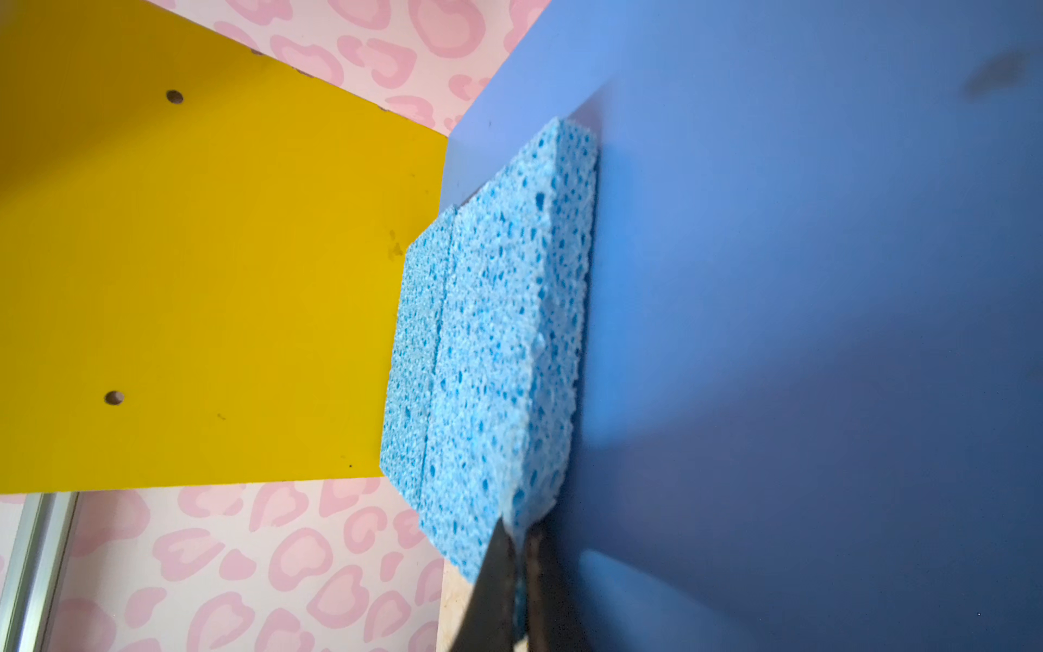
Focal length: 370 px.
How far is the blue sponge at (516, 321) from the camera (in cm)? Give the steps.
True size: about 12.3 cm
Edges: (444, 555), (577, 126)
Size in pixels = sqrt((577 - 444)^2 + (555 - 126)^2) = 449 px
Depth = focal length * true size / size in pixels = 370 * 12.3 / 449 = 10.1 cm
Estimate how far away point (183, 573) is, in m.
0.420
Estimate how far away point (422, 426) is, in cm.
15.2
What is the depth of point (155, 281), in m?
0.163
